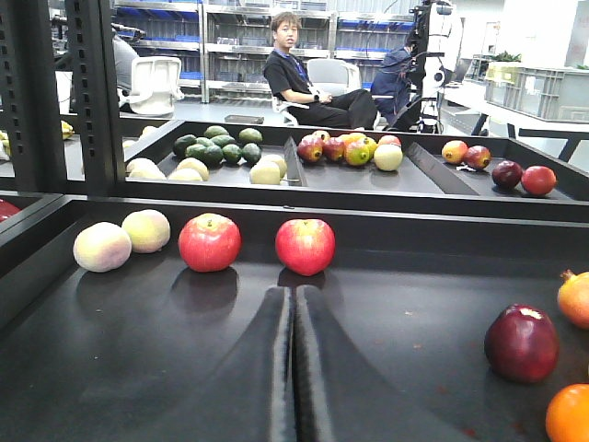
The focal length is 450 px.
[request] How far away does the red apple near (306, 241) sit from the point where this was shot?
1: 71 cm 2: 33 cm 3: 7 cm 4: 15 cm
[reply] 1
[request] I'm curious how wide the red apple near (306, 241) is.
1: 10 cm 2: 4 cm 3: 1 cm 4: 2 cm
[reply] 1
[request] Find the distance between the orange near (573, 292) and the camera.
1: 35 cm 2: 62 cm 3: 110 cm 4: 20 cm
[reply] 2
[request] How long would a straight line from the red apple near (306, 241) to the orange near (573, 292) be?
1: 24 cm 2: 59 cm 3: 38 cm 4: 15 cm
[reply] 3
